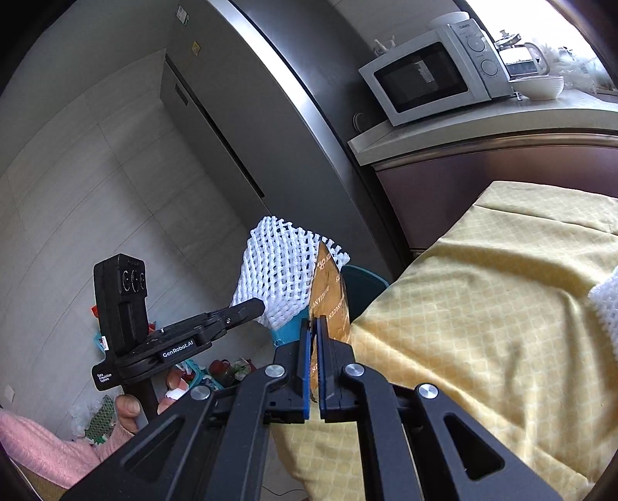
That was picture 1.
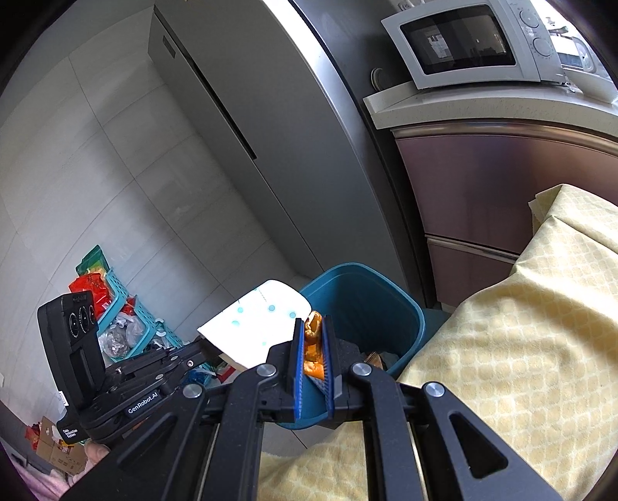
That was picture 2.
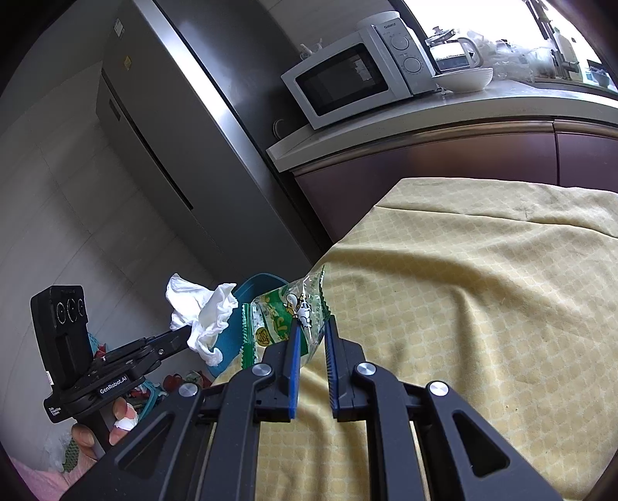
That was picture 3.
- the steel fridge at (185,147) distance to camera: 25.6 in.
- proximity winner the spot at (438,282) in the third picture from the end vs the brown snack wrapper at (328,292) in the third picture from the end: The brown snack wrapper at (328,292) in the third picture from the end.
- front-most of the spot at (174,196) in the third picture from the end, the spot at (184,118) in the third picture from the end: The spot at (184,118) in the third picture from the end.
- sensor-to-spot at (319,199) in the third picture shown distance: 27.5 in.
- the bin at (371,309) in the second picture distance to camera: 13.3 in.
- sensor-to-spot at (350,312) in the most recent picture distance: 8.5 in.
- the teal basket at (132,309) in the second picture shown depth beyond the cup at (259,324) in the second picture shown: 27.6 in.
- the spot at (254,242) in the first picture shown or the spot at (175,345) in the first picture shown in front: The spot at (175,345) in the first picture shown.
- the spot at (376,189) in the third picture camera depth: 22.5 in.
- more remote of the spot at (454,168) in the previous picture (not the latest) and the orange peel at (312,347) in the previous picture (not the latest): The spot at (454,168) in the previous picture (not the latest).
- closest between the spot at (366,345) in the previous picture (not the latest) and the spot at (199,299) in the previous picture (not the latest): The spot at (366,345) in the previous picture (not the latest).
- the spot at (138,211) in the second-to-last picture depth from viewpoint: 38.1 in.
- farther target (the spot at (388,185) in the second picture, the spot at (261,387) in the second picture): The spot at (388,185) in the second picture.
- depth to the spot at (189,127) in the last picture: 22.6 in.
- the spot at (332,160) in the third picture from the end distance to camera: 24.2 in.
